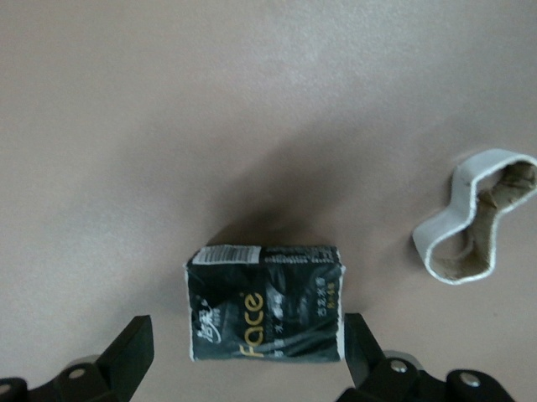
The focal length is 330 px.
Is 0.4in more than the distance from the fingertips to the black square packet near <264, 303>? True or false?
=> false
